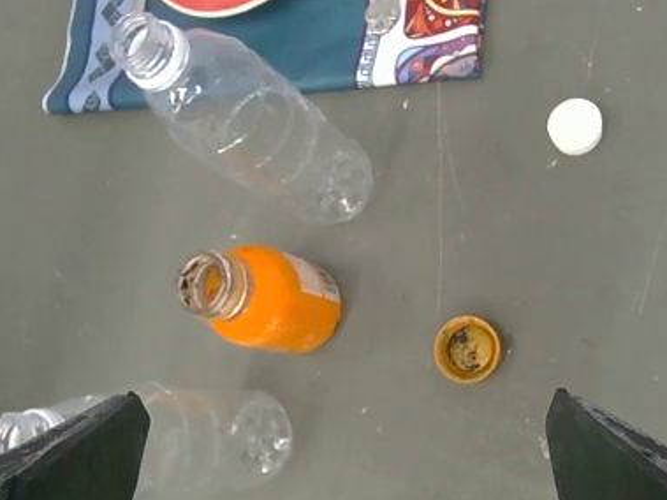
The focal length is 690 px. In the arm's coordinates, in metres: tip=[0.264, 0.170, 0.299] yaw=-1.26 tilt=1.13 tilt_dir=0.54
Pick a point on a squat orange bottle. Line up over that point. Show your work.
Squat orange bottle: pixel (263, 298)
Spot straight below the gripper: (558, 439)
Offset right in the image ≈ -0.149 m
Offset up in the image ≈ 0.079 m
Image right, in the arm's axes = (cos(yaw), sin(yaw)) = (cos(-1.26), sin(-1.26)) = (0.306, -0.952)
Image up, in the arm's axes = (-sin(yaw), cos(yaw)) = (0.952, 0.306)
Move = offset right · image right + offset up · image up = -0.149 · (0.306, -0.952) + 0.079 · (0.952, 0.306) = (0.030, 0.166) m
Goal = tip + move = (0.264, 0.170) + (0.030, 0.166) = (0.294, 0.336) m
Distance to move = √(0.030² + 0.166²) = 0.169 m
Lined up before the move (within 0.02 m)? 0.169 ≥ 0.02, so no
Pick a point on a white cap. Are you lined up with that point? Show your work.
White cap: pixel (576, 124)
Spot straight below the gripper: (558, 439)
Offset right in the image ≈ 0.025 m
Offset up in the image ≈ 0.185 m
Image right, in the arm's axes = (cos(yaw), sin(yaw)) = (cos(-1.26), sin(-1.26)) = (0.306, -0.952)
Image up, in the arm's axes = (-sin(yaw), cos(yaw)) = (0.952, 0.306)
Move = offset right · image right + offset up · image up = 0.025 · (0.306, -0.952) + 0.185 · (0.952, 0.306) = (0.184, 0.033) m
Goal = tip + move = (0.264, 0.170) + (0.184, 0.033) = (0.448, 0.203) m
Distance to move = √(0.184² + 0.033²) = 0.187 m
Lined up (within 0.02 m)? 0.187 ≥ 0.02, so no
